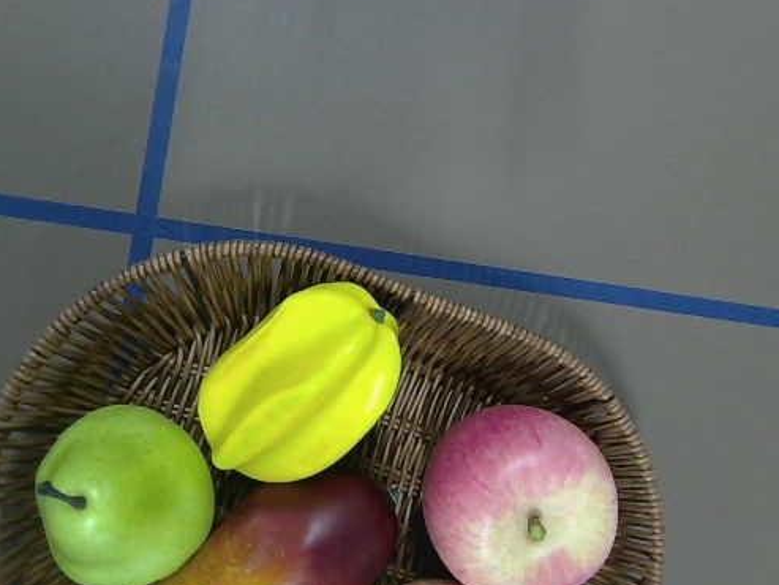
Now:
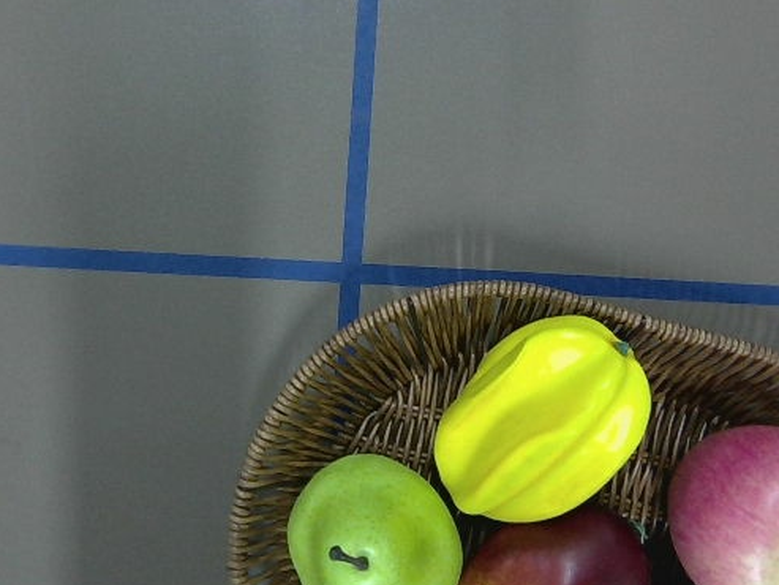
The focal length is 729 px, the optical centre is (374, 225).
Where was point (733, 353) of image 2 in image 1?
[497, 332]
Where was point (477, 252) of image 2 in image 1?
[275, 217]
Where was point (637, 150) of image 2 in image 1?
[441, 133]
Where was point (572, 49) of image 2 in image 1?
[388, 28]
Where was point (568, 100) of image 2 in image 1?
[378, 77]
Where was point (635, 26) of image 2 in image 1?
[451, 12]
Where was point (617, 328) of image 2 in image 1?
[389, 299]
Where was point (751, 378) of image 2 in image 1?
[517, 360]
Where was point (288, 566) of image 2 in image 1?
[36, 513]
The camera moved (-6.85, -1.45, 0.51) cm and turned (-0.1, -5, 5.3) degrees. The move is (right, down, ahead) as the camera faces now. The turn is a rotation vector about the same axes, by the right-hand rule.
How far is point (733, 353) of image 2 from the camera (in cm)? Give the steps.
In image 1: (497, 332)
Lens distortion: small
Corrected for the turn = (497, 332) rotated by (0.1, 5, -5.3) degrees = (573, 318)
Disparity in x = 573 - 733 = -160 px
Pixels from centre = 573 - 374 = 199 px
Depth = (focal length · move right - pixels from centre · move ahead) / disparity = (729 · (-6.85) - 199 · 0.51) / (-160) = (-4993.65 - 101.49) / (-160) = -5095.14 / (-160) = 31.8 cm
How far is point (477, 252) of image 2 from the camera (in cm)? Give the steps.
In image 1: (275, 217)
Lens distortion: small
Corrected for the turn = (275, 217) rotated by (0.1, 5, -5.3) degrees = (339, 222)
Disparity in x = 339 - 477 = -138 px
Pixels from centre = 339 - 374 = -35 px
Depth = (focal length · move right - pixels from centre · move ahead) / disparity = (729 · (-6.85) - (-35) · 0.51) / (-138) = (-4993.65 - (-17.85)) / (-138) = -4975.8 / (-138) = 36.1 cm
